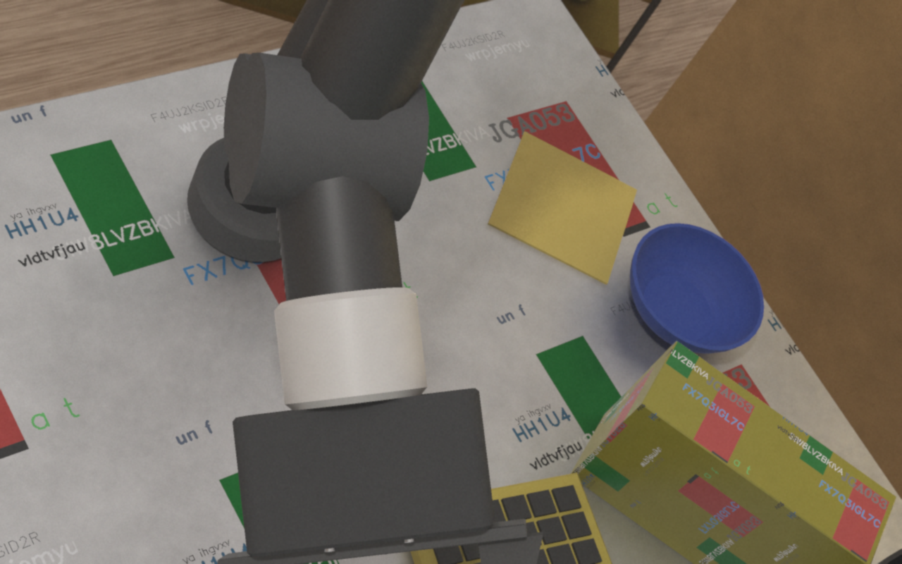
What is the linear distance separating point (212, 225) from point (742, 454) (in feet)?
1.220

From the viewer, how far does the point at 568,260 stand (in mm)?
1099

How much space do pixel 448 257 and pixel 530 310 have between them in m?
0.070

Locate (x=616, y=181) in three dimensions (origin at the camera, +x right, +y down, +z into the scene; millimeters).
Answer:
(129, -78, 1159)

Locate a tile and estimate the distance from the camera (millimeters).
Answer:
[564, 208], 1125 millimeters

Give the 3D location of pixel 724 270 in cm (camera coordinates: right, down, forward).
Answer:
(20.7, -0.9, 112.4)

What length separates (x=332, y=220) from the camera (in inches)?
24.67

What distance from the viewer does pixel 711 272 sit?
1.127 meters

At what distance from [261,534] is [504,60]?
0.640 meters

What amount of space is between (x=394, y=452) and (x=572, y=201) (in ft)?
1.760

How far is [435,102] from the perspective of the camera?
1.137 m

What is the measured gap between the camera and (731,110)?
1565mm

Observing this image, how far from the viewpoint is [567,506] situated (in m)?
0.970

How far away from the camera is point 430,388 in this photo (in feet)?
3.281

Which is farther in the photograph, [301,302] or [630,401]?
[630,401]

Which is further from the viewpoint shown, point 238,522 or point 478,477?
point 238,522

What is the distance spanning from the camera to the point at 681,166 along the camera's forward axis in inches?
64.97

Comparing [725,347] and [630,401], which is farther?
[725,347]
